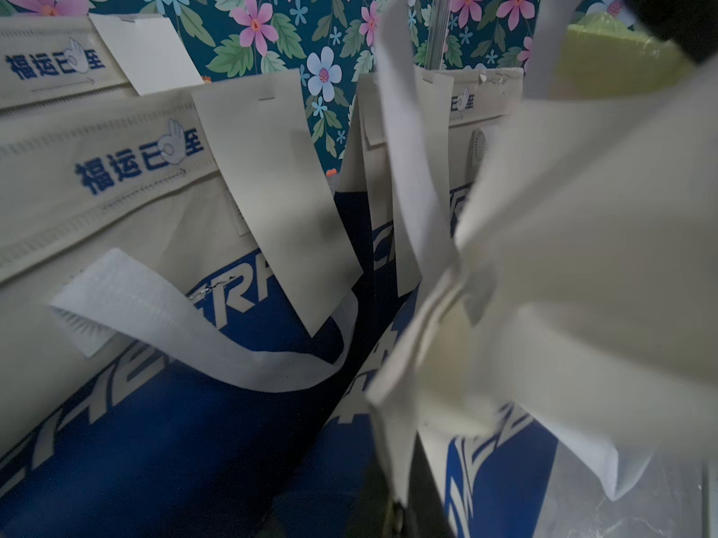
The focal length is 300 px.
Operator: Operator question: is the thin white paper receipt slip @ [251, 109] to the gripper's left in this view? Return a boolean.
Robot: true
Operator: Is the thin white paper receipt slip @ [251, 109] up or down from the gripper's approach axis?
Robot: up
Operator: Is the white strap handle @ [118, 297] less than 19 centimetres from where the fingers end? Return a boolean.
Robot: true
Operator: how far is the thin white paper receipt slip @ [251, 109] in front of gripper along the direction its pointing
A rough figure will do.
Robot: 0.12 metres
